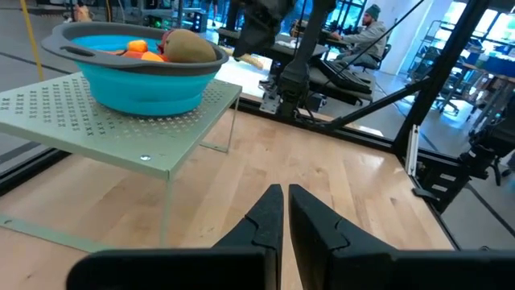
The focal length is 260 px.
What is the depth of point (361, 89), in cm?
113.1
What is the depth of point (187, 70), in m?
0.277
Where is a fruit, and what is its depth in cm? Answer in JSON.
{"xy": [187, 48], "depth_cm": 32.5}
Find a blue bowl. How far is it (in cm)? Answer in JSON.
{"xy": [142, 88], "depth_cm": 27.4}
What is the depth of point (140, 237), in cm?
34.9
